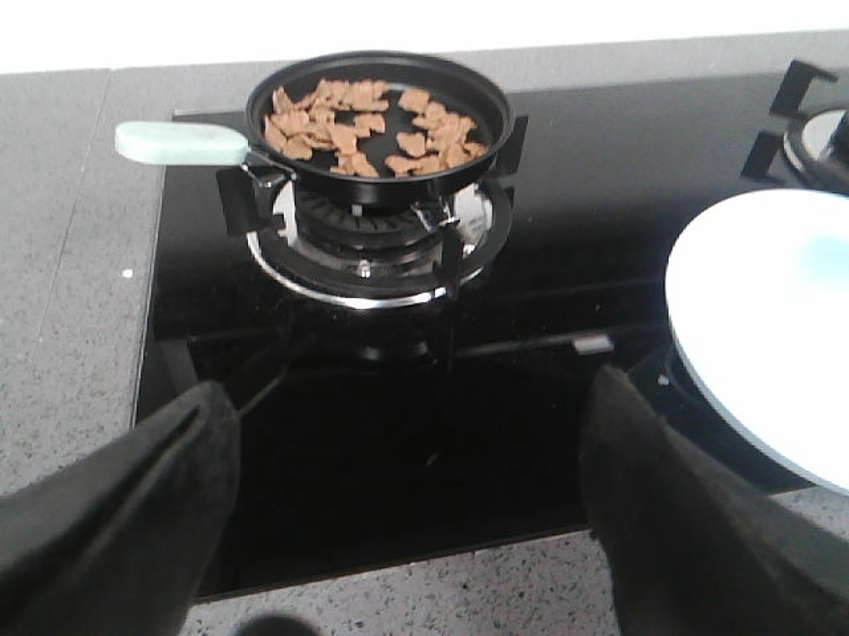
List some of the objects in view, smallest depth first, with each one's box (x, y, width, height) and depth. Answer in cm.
1. black gas stove: [137, 74, 668, 522]; 34.3 cm
2. white plate: [666, 189, 183, 305]; 36.4 cm
3. brown meat piece: [350, 152, 29, 26]; 38.9 cm
4. brown meat piece: [385, 155, 34, 21]; 39.2 cm
5. brown meat piece: [414, 155, 29, 20]; 39.4 cm
6. brown meat piece: [440, 143, 30, 25]; 40.1 cm
7. brown meat piece: [283, 136, 30, 24]; 40.2 cm
8. brown meat piece: [264, 115, 23, 37]; 40.4 cm
9. brown meat piece: [296, 134, 38, 17]; 40.4 cm
10. brown meat piece: [328, 123, 29, 32]; 40.5 cm
11. brown meat piece: [464, 142, 23, 17]; 41.0 cm
12. brown meat piece: [397, 132, 29, 26]; 41.2 cm
13. brown meat piece: [271, 110, 38, 26]; 41.8 cm
14. brown meat piece: [309, 105, 27, 18]; 42.6 cm
15. brown meat piece: [272, 87, 21, 27]; 42.8 cm
16. brown meat piece: [354, 113, 32, 21]; 43.0 cm
17. black frying pan: [115, 52, 398, 153]; 44.9 cm
18. brown meat piece: [398, 87, 32, 27]; 45.5 cm

